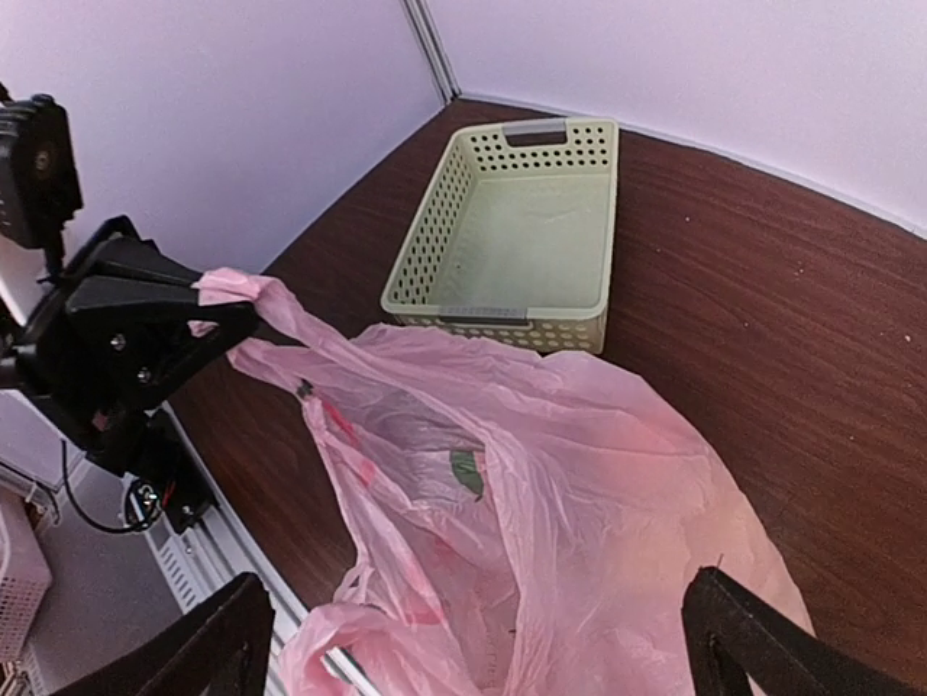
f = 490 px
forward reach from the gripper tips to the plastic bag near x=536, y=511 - 5 inches
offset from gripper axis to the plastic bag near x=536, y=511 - right: 1 inch, then down: 3 inches
